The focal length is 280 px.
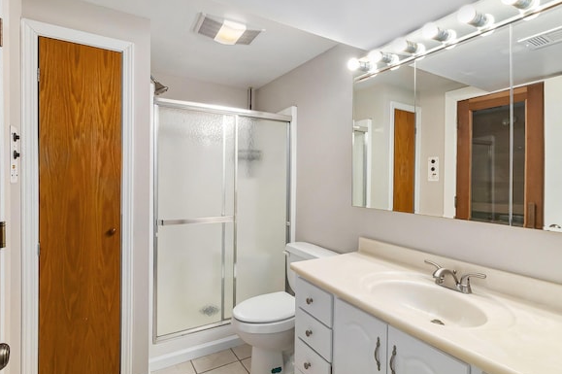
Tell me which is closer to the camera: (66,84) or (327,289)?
(327,289)

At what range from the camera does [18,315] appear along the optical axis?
1.39 meters

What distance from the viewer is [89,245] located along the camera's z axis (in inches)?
61.2

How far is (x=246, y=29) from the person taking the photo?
1.82 metres

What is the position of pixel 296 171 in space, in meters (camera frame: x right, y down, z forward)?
(0.13, -0.14, 2.45)

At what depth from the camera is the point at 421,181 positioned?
150 cm

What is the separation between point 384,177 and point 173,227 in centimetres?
150

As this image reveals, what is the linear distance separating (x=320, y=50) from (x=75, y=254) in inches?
82.2

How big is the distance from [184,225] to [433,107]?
1771 mm

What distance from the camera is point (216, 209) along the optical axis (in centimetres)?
221

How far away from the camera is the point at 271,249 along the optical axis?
8.07 ft

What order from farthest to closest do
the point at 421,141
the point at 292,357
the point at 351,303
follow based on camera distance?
the point at 292,357, the point at 421,141, the point at 351,303

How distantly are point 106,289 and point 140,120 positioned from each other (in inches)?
40.2

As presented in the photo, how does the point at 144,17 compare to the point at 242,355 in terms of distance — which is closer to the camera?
the point at 144,17

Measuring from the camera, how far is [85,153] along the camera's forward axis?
1.54m

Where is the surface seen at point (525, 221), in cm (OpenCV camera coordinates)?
(96, 14, 112)

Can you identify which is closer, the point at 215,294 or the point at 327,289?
the point at 327,289

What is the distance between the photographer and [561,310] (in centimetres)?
103

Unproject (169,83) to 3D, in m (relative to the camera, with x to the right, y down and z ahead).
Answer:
(-1.06, -0.98, 2.61)

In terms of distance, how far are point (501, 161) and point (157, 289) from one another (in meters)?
2.14

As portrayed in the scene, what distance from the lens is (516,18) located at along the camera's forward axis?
1162 mm

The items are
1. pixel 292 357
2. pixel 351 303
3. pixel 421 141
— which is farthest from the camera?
pixel 292 357

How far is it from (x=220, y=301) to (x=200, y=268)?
342mm
